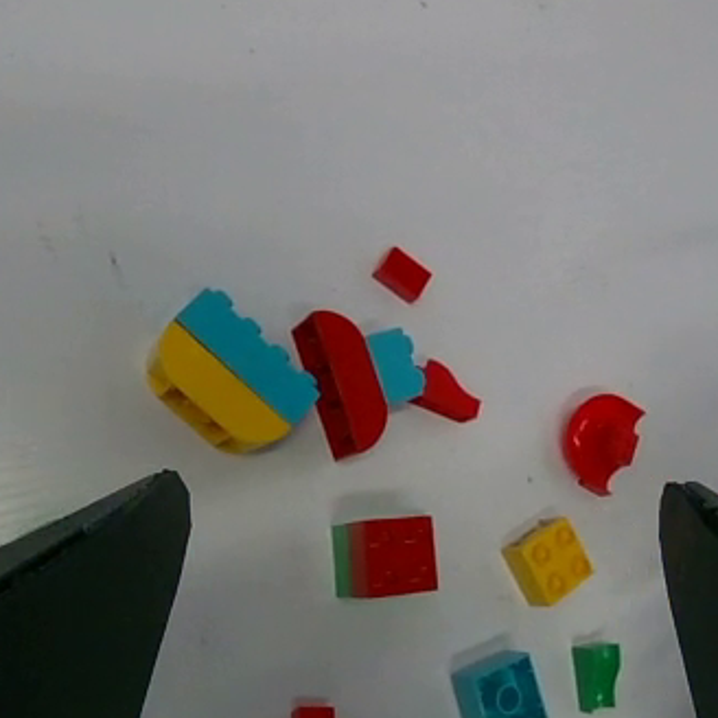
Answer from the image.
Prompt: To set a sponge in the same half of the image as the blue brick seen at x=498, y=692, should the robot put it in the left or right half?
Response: Right.

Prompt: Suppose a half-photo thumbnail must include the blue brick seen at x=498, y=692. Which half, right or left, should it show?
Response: Right.

